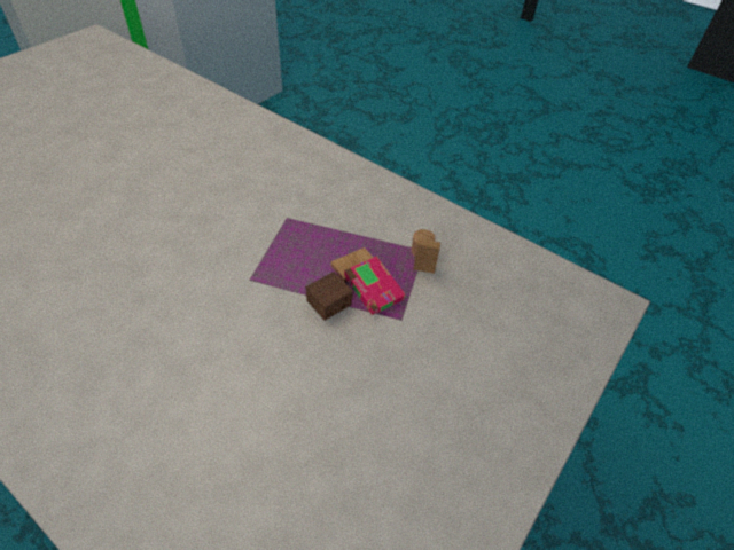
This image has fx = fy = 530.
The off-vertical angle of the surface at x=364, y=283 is 82°.
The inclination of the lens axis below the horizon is 48°.
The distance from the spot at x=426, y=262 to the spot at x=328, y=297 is 23.2 cm.
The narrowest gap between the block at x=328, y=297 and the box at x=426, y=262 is 16.5 cm.
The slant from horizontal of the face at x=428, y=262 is 90°.
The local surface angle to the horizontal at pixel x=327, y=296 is 1°.
